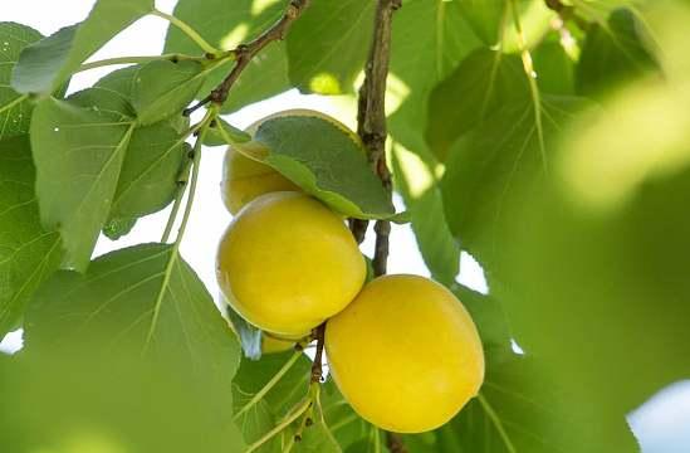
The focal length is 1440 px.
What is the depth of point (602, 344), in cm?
19.0
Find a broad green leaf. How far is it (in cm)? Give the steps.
Pixel: (136, 312)
Edges: (38, 292), (231, 332)
Apparent span = √((231 − 38)² + (332 − 292)²) = 197 px
True span ≈ 5.6 cm
Distance from the camera = focal length × true span / apparent span = 1440 × 5.6 / 197 = 40.9 cm
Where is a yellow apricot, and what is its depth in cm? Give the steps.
Pixel: (405, 354)
Edges: (355, 298), (458, 410)
Apparent span = √((458 − 355)² + (410 − 298)²) = 152 px
True span ≈ 4.3 cm
Distance from the camera = focal length × true span / apparent span = 1440 × 4.3 / 152 = 40.7 cm
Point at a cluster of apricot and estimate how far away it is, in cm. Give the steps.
Pixel: (328, 285)
Edges: (223, 191), (459, 408)
Apparent span = √((459 − 223)² + (408 − 191)²) = 321 px
True span ≈ 9.0 cm
Distance from the camera = focal length × true span / apparent span = 1440 × 9.0 / 321 = 40.4 cm
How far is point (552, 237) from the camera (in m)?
0.20
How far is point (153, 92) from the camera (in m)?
0.40
